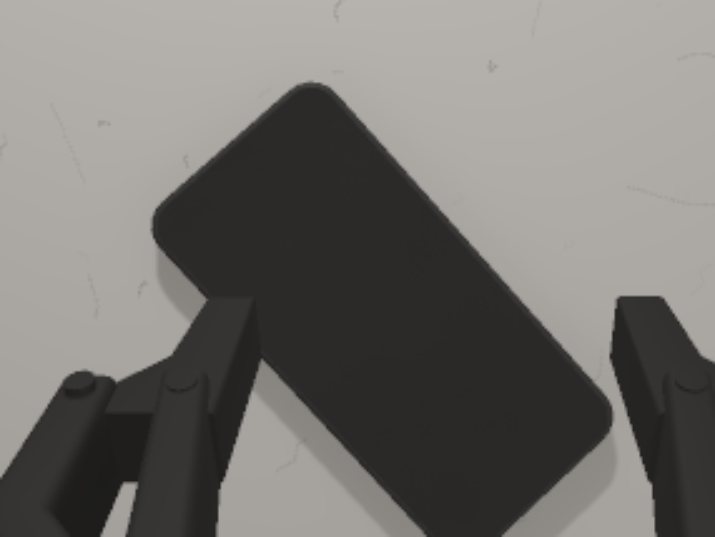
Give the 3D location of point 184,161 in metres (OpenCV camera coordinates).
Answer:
(-0.054, -0.034, 0.272)

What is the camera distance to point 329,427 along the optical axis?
0.883ft

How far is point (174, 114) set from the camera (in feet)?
0.889

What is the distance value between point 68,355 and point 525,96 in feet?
0.546

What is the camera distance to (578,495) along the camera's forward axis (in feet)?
0.917

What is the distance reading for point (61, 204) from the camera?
272 millimetres

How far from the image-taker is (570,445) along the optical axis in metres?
0.270

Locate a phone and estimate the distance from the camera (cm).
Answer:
[385,319], 26.7 cm

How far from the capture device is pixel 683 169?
0.901 ft

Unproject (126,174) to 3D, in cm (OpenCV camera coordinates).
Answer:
(-7.2, -3.0, 27.2)

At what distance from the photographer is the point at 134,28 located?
10.61 inches

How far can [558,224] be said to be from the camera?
0.275m
